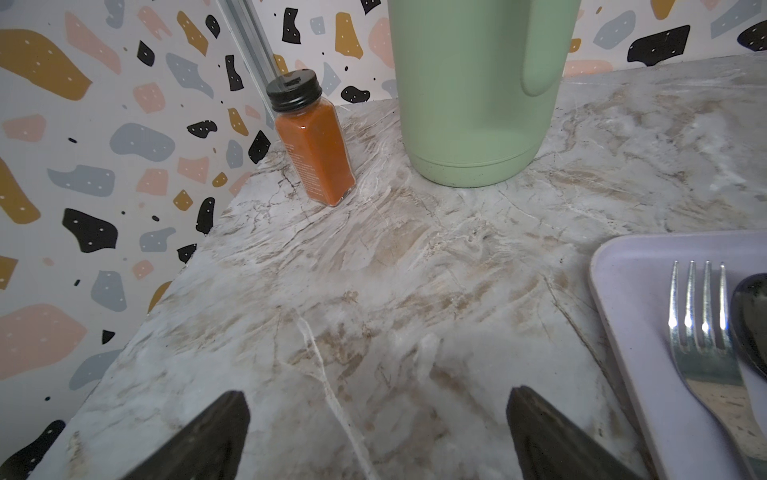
What's the sideways correction so the jaws line up with the silver fork?
right 0.16m
How far ahead of the fingertips is the silver fork, measured along the gripper's pointing direction?
around 0.04m
